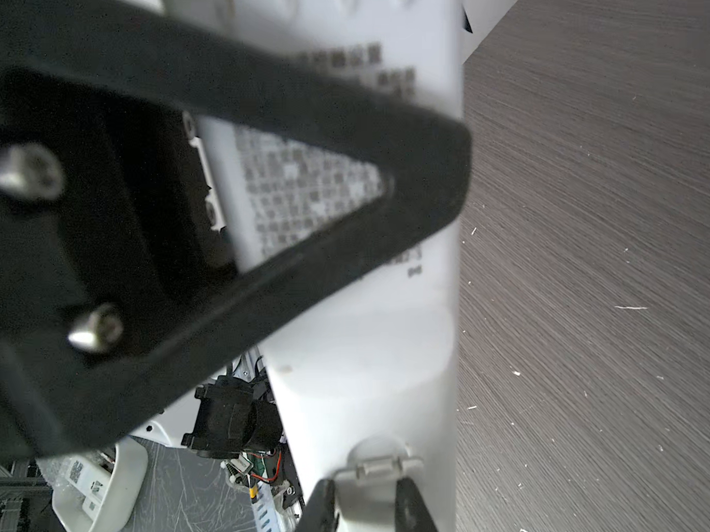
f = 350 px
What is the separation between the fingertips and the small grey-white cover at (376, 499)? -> It's 0.4 centimeters.
